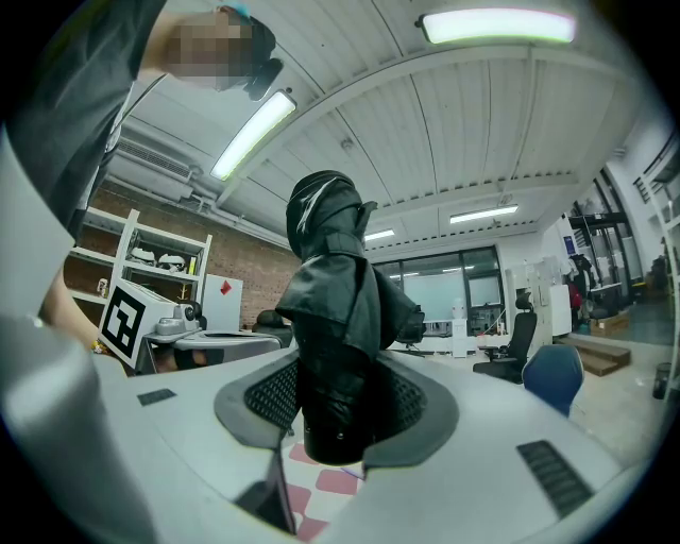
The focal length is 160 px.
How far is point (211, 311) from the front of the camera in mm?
1744

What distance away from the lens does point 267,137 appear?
1257 mm

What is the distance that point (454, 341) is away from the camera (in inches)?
116.53

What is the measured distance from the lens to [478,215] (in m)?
2.022

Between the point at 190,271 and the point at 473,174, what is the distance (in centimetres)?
407.7

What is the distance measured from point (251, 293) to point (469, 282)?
5073mm

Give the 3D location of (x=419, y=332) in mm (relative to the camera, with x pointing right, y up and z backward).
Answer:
(1821, -1379, -3252)

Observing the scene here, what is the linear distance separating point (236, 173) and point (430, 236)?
14.001 ft

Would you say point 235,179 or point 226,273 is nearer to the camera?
point 235,179

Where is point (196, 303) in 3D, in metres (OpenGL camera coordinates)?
(-1.645, -0.380, -1.488)

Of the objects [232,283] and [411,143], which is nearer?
[411,143]

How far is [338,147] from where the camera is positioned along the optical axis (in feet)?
5.284

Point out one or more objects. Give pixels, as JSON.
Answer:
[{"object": "umbrella", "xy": [335, 309]}]

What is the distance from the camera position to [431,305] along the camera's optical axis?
388.9cm

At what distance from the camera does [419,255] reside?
424.3cm

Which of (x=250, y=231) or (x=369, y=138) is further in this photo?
(x=250, y=231)

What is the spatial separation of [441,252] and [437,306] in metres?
1.468

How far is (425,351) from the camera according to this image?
3.457 metres
